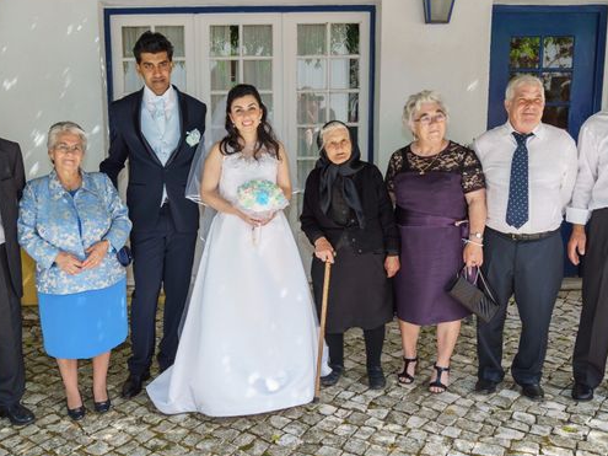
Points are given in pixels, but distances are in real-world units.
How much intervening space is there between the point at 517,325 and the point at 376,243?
2131mm

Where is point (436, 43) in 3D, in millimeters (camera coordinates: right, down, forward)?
(1158, -1610, 5817)

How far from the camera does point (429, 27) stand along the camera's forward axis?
579 centimetres

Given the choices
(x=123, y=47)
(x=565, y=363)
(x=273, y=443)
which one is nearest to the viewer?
(x=273, y=443)

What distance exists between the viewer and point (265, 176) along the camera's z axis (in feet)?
12.9

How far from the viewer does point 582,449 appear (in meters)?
3.53

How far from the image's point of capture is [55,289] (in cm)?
355

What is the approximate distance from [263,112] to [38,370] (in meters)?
2.40

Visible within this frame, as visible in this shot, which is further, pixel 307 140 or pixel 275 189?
pixel 307 140

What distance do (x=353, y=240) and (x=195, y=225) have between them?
39.8 inches

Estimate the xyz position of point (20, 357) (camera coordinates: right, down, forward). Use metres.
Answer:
(-1.64, 0.75, 3.81)

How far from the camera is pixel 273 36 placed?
6.04 m

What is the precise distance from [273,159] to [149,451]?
1.78m

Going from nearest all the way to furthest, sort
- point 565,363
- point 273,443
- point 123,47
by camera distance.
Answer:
1. point 273,443
2. point 565,363
3. point 123,47

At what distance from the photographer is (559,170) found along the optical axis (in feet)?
12.5

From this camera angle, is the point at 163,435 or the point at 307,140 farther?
the point at 307,140

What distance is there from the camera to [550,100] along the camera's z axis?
6.20m

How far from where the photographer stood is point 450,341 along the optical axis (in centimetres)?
414

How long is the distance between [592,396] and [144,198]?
2.98 meters

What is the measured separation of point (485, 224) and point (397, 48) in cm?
245

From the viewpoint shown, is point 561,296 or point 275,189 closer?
point 275,189

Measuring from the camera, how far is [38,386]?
14.1 ft

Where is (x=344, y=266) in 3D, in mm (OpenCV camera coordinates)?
(241, 227, 3976)
